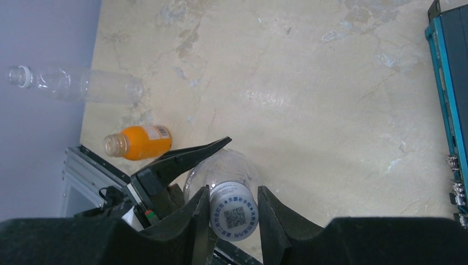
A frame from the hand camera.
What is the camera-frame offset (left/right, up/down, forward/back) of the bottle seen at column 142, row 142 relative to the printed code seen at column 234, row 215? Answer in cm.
left: 16.6, up: 3.1, forward: 28.8

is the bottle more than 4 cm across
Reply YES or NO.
YES

